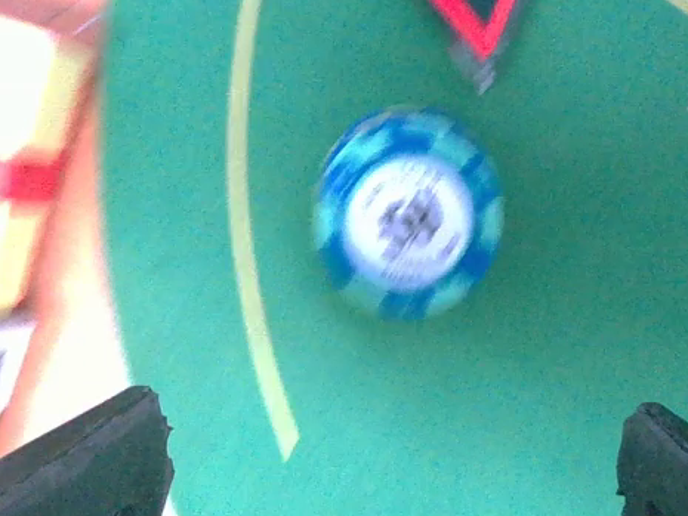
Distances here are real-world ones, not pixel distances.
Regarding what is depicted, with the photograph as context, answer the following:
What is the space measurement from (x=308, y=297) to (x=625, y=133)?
8.6 centimetres

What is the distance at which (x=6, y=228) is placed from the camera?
13.6cm

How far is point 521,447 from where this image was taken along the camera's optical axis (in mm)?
142

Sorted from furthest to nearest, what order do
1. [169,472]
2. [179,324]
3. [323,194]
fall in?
[179,324] → [323,194] → [169,472]

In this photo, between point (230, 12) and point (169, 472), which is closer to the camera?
point (169, 472)

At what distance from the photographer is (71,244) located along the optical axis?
15.3 centimetres

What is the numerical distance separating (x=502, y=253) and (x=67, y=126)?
11.0cm

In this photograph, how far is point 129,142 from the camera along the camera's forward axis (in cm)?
14.8

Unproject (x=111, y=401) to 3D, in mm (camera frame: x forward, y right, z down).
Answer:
(87, -33, 20)

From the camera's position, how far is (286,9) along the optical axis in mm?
140

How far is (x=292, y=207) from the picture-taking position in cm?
14.4

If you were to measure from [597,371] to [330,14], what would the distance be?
0.356 ft

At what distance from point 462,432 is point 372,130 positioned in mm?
77

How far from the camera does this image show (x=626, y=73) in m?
0.130

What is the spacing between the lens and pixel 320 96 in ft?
0.461

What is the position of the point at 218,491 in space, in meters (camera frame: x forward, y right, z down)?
(0.153, -0.031, 0.059)

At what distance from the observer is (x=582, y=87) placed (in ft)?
0.433

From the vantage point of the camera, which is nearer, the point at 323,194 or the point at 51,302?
the point at 323,194

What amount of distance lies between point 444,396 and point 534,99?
0.248 ft

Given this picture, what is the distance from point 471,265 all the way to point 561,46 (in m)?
0.058

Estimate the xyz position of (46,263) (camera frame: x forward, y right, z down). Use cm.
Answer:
(15.4, -7.6, 0.1)

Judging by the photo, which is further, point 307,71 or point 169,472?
point 307,71

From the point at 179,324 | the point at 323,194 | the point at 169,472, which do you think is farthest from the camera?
the point at 179,324
